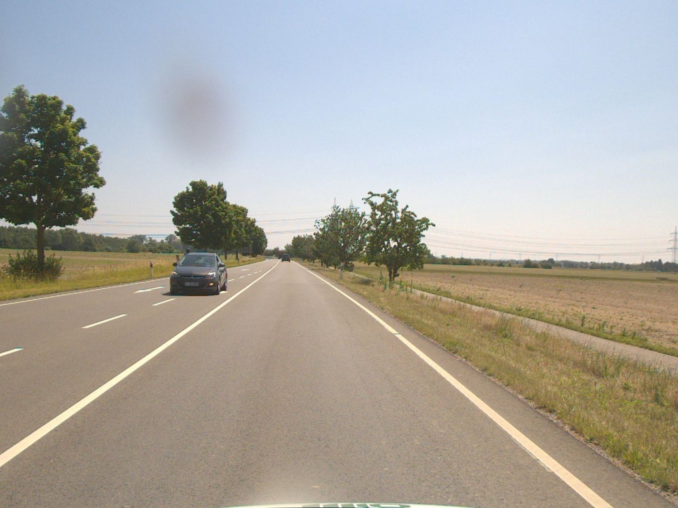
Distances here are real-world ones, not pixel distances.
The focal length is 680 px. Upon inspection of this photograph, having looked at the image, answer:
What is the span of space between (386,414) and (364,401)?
52 cm

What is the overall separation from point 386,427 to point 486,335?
8.37 m

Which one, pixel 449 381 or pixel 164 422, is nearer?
pixel 164 422

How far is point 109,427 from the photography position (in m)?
5.93

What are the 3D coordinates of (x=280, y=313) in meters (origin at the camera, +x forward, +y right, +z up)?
(17.82, -1.53, -1.48)

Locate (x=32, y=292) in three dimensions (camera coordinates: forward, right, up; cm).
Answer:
(2483, -1125, -135)

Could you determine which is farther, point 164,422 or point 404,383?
point 404,383

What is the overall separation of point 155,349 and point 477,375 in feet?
16.5

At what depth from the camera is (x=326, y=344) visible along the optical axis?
38.4 feet

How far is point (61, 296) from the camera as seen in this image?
76.0ft

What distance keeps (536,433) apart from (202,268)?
2104cm

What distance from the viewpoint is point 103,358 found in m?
9.82

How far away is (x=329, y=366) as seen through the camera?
955 cm

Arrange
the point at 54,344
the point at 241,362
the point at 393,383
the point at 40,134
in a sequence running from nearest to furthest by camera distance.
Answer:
1. the point at 393,383
2. the point at 241,362
3. the point at 54,344
4. the point at 40,134

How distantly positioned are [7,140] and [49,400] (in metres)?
26.2

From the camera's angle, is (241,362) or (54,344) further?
(54,344)

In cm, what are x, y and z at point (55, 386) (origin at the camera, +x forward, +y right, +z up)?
(773, -323, -144)

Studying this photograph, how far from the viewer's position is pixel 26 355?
9875 millimetres

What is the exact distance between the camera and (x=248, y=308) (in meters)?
19.2

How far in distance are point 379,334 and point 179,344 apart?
3983mm

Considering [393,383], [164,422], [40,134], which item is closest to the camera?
[164,422]

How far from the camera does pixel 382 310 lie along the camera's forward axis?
1953 cm

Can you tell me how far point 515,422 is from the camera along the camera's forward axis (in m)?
6.46
